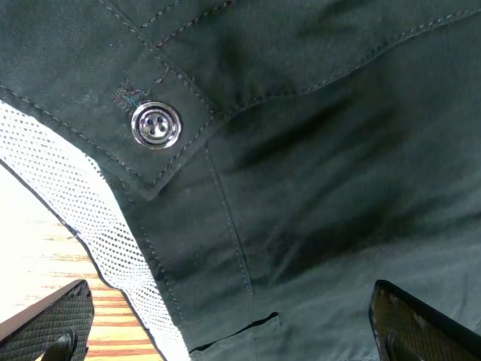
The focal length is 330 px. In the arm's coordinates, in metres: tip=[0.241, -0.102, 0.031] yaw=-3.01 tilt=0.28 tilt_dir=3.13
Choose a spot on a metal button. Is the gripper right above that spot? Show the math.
Metal button: pixel (156, 125)
Where the gripper would land: (201, 212)
Offset right in the image ≈ -0.014 m
Offset up in the image ≈ 0.038 m
Image right, in the arm's axes = (cos(yaw), sin(yaw)) = (cos(-3.01), sin(-3.01)) = (-0.991, -0.131)
Image up, in the arm's axes = (-sin(yaw), cos(yaw)) = (0.131, -0.991)
Move = offset right * image right + offset up * image up = -0.014 * (-0.991, -0.131) + 0.038 * (0.131, -0.991) = (0.019, -0.036) m
Target = tip + move = (0.241, -0.102) + (0.019, -0.036) = (0.260, -0.138) m
Distance to move = sqrt(0.019^2 + (-0.036)^2) = 0.041 m
Lined up (within 0.02 m)? 0.041 >= 0.02, so no
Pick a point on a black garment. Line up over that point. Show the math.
Black garment: pixel (355, 170)
Where the gripper would land: (201, 212)
Offset right in the image ≈ 0.071 m
Offset up in the image ≈ 0.010 m
Image right, in the arm's axes = (cos(yaw), sin(yaw)) = (cos(-3.01), sin(-3.01)) = (-0.991, -0.131)
Image up, in the arm's axes = (-sin(yaw), cos(yaw)) = (0.131, -0.991)
Move = offset right * image right + offset up * image up = 0.071 * (-0.991, -0.131) + 0.010 * (0.131, -0.991) = (-0.069, -0.019) m
Target = tip + move = (0.241, -0.102) + (-0.069, -0.019) = (0.172, -0.121) m
Distance to move = sqrt((-0.069)^2 + (-0.019)^2) = 0.072 m
Already lined up (within 0.02 m)? 0.072 >= 0.02, so no
